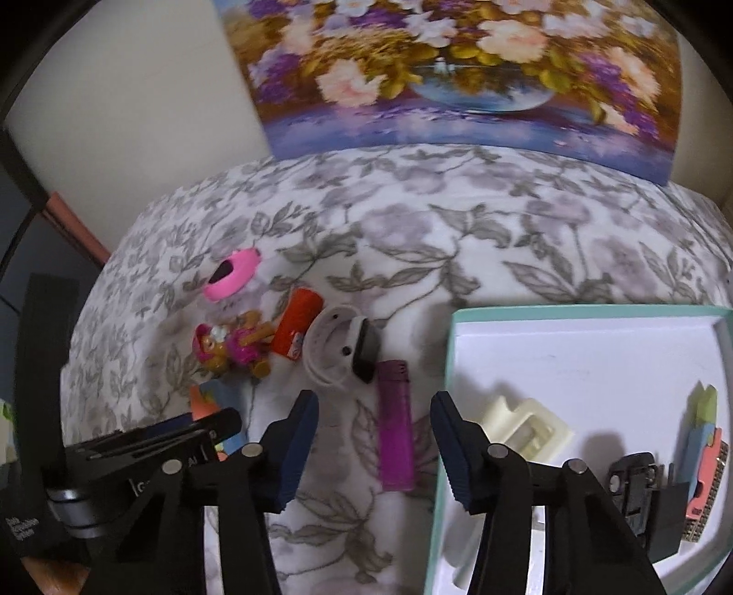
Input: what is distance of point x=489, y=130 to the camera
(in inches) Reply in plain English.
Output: The range from the camera to point x=489, y=130 is 10.0 inches.
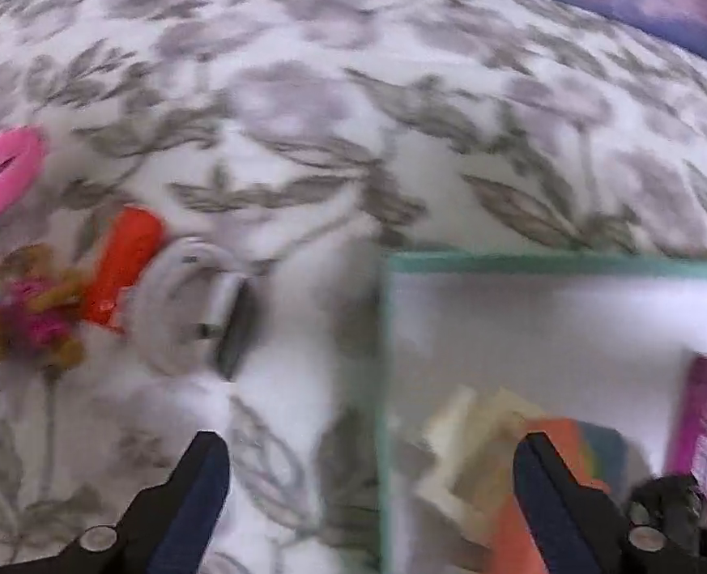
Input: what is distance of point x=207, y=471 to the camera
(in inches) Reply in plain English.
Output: The range from the camera to point x=207, y=471 is 3.7 inches.
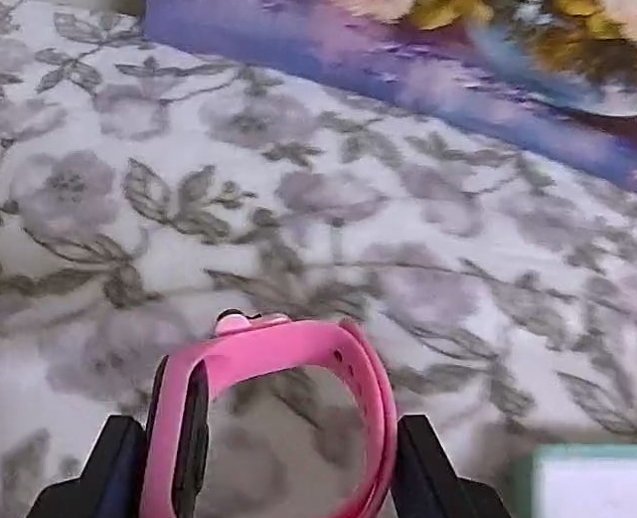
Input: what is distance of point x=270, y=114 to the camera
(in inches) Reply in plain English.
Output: The range from the camera to point x=270, y=114 is 15.9 inches.
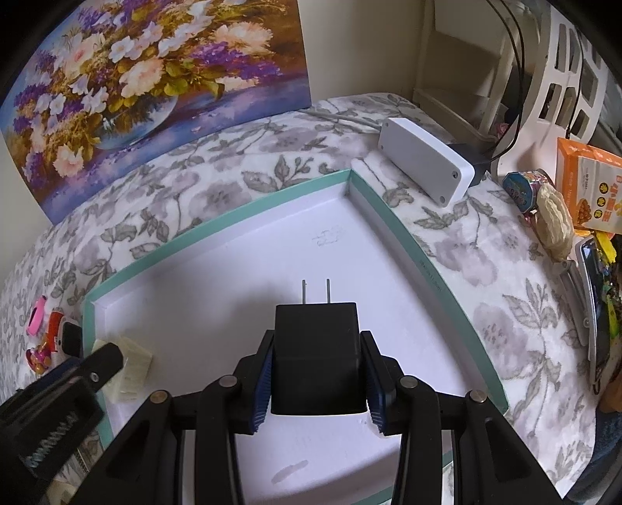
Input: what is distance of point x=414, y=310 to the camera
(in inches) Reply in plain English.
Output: The range from the camera to point x=414, y=310 is 6.5 inches.
